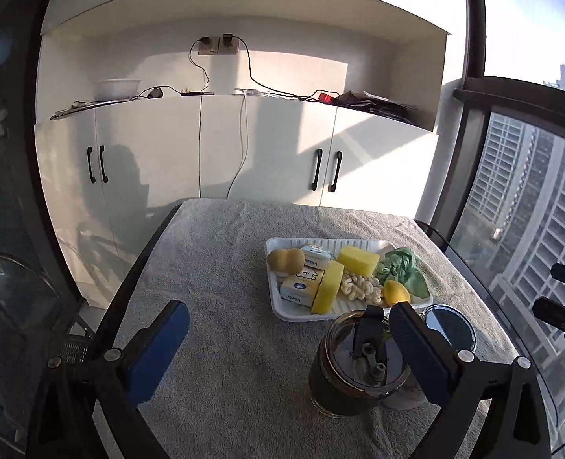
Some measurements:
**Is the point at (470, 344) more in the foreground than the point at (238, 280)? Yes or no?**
yes

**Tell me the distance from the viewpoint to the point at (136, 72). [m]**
approx. 0.795 m

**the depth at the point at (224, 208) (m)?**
approx. 0.610 m

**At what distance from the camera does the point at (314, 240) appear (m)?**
approx. 0.469 m

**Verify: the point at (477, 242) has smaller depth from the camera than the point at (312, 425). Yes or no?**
no

